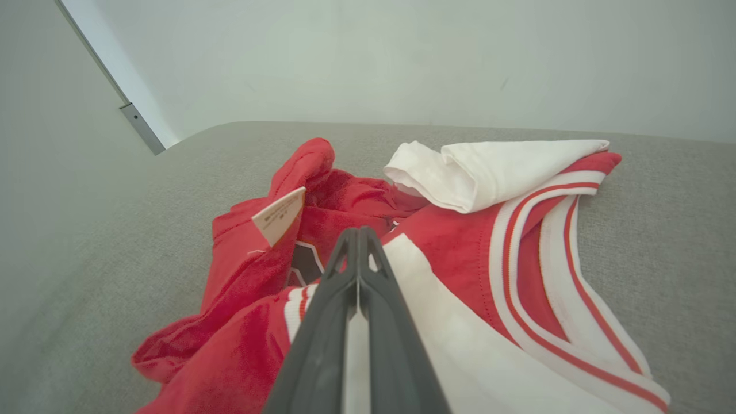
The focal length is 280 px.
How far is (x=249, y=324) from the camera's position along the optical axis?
0.12m

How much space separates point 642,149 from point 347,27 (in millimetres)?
464

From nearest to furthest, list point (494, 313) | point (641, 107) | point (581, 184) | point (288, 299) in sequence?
point (288, 299)
point (494, 313)
point (581, 184)
point (641, 107)

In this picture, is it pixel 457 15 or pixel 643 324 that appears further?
pixel 457 15

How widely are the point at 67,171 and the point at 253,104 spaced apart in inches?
26.73

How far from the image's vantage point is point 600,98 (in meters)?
0.37

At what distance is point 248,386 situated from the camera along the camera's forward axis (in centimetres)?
11.0

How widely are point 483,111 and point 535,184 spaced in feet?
1.12

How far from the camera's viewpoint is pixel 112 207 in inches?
15.11

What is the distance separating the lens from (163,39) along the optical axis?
2.419ft

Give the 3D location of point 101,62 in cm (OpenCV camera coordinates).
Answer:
(-86.6, -53.0, 85.1)

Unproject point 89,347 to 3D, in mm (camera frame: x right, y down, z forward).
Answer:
(-225, 96, 212)

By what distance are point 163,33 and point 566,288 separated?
1.03 meters

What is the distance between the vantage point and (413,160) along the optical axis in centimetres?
18.3

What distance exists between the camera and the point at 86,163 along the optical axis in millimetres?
874

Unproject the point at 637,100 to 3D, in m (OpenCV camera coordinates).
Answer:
(0.352, -0.168, 0.355)

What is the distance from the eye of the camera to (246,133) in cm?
47.7

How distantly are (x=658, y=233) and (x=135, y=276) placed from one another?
16.16 inches

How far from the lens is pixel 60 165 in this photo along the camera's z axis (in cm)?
81.8

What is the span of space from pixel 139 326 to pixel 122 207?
253mm

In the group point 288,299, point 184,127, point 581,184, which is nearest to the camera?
point 288,299

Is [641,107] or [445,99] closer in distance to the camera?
[641,107]

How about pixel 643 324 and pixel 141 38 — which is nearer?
pixel 643 324
